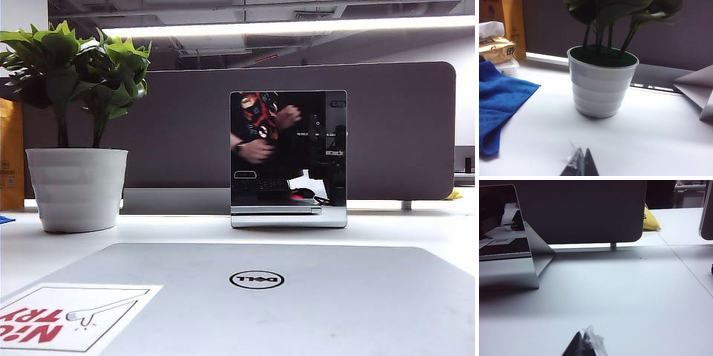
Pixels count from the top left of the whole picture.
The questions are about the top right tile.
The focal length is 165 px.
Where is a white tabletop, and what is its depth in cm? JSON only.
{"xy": [654, 139], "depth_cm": 34.7}
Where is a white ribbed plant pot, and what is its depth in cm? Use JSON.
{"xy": [601, 86], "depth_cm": 33.3}
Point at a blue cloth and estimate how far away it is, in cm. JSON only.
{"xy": [500, 103], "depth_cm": 38.7}
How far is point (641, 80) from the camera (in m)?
0.64
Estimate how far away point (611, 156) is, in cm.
29.7
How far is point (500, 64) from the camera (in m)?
0.52
